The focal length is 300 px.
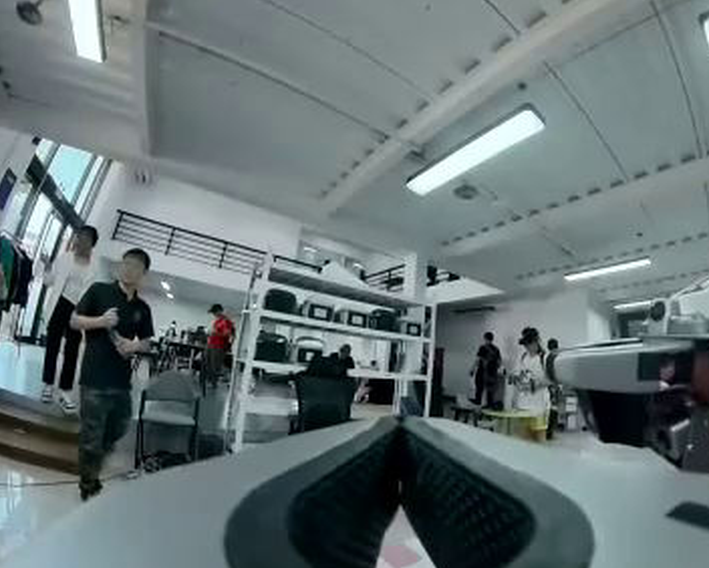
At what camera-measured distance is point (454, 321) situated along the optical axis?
19.729 ft

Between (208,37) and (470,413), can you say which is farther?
(470,413)

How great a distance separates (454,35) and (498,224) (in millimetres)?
2506

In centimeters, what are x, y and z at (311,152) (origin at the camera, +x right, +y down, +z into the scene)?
(-41.6, -119.9, 264.0)

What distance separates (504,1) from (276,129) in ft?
6.377

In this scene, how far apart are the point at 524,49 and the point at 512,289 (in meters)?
4.204

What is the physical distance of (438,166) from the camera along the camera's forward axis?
2.020m

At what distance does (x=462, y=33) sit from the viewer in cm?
132.2

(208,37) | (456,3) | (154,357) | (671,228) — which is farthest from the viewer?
(154,357)

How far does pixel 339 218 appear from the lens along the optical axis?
3.685 m

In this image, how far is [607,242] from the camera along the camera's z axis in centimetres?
327.8

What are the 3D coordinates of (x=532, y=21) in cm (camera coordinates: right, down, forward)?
(91.6, -142.9, 112.6)

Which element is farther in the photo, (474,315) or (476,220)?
(474,315)

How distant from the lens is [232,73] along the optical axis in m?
1.840

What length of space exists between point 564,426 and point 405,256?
435.2 cm

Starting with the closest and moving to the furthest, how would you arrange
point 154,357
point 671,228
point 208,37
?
point 208,37, point 671,228, point 154,357

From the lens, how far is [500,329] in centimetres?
533.7

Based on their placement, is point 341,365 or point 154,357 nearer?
point 341,365

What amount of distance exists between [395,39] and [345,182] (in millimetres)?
1590

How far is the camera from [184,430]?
2554 millimetres

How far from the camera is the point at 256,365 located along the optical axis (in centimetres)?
242.5

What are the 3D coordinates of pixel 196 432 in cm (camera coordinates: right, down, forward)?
(-139.8, 128.6, 242.3)

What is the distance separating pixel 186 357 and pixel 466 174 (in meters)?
6.304
